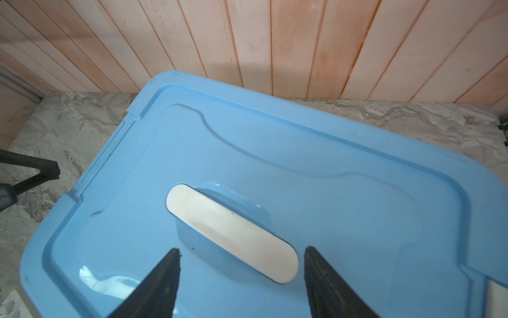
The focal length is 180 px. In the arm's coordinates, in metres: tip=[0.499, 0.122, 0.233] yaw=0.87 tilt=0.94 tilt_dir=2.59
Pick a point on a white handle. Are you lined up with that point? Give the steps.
White handle: pixel (231, 231)
Spot straight below the gripper: (249, 255)
Offset right in the picture ≈ -0.014 m
Offset up in the picture ≈ 0.015 m
Picture right, in the arm's axes = (cos(yaw), sin(yaw)) = (cos(0.87), sin(0.87)) = (0.645, 0.764)
Picture up, in the arm's axes = (-sin(yaw), cos(yaw)) = (-0.764, 0.645)
Move = offset right × picture right + offset up × picture up = -0.014 × (0.645, 0.764) + 0.015 × (-0.764, 0.645) = (-0.020, -0.001) m
Goal = tip + move = (0.499, 0.122) + (-0.020, -0.001) = (0.479, 0.121) m
Distance to move = √((-0.020)² + (-0.001)²) = 0.02002 m
Lined up (within 0.02 m)? 0.02002 ≥ 0.02, so no
